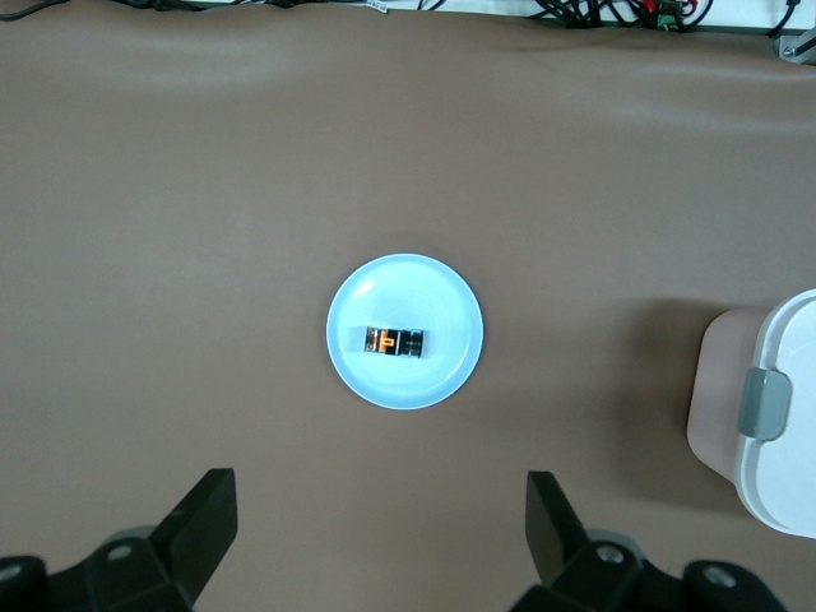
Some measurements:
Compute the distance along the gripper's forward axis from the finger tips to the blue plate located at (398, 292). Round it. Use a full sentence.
The forward offset of the blue plate located at (398, 292) from the gripper's fingertips along the gripper's pointing direction is 44 centimeters.
